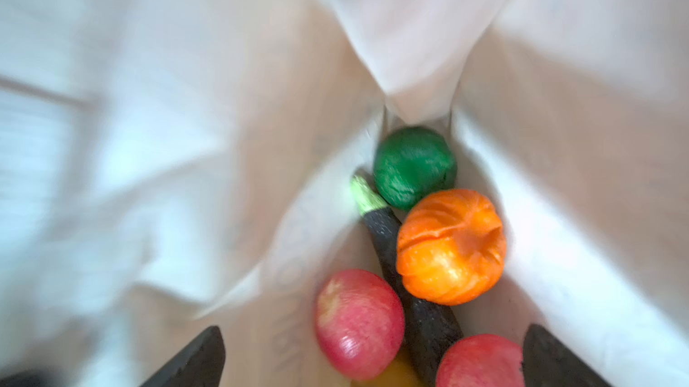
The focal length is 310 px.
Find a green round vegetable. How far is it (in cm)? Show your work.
Position in the image: (414, 162)
Endpoints: (375, 184), (448, 146)
Size in pixels = sqrt((448 - 375)^2 + (184 - 146)^2) = 82 px
Actual size ≈ 6.4 cm
Depth = focal length * actual size / size in pixels = 310 * 6.4 / 82 = 24.2 cm
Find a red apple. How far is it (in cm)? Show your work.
Position in the image: (360, 312)
Endpoints: (315, 324), (404, 324)
Size in pixels = 404 - 315 = 89 px
Actual size ≈ 5.8 cm
Depth = focal length * actual size / size in pixels = 310 * 5.8 / 89 = 20.2 cm
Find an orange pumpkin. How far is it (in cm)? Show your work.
Position in the image: (451, 235)
Endpoints: (397, 244), (505, 249)
Size in pixels = sqrt((505 - 397)^2 + (249 - 244)^2) = 108 px
Actual size ≈ 6.9 cm
Depth = focal length * actual size / size in pixels = 310 * 6.9 / 108 = 19.8 cm
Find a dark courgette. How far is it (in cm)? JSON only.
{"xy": [432, 331], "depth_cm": 21.1}
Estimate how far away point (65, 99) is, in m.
0.06
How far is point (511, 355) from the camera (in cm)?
15.9
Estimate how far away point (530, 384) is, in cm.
8.8
